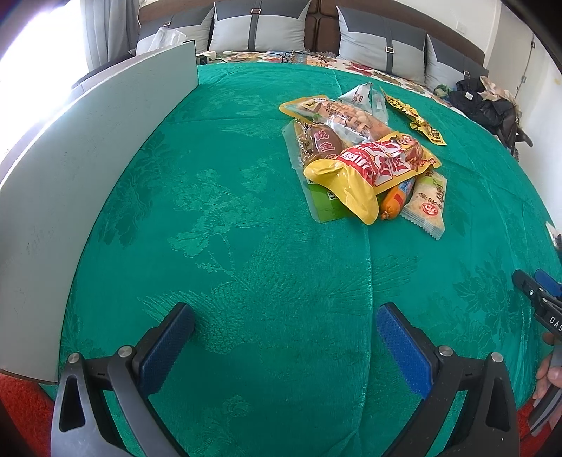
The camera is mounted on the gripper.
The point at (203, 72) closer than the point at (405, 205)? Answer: no
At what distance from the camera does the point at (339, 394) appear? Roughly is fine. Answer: 93mm
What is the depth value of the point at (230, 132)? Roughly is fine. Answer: 212mm
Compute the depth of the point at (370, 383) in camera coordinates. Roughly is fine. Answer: 96mm
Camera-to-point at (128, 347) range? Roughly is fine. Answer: 63mm
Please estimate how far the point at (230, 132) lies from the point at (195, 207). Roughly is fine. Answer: 111mm
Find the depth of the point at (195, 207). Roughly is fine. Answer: 154mm
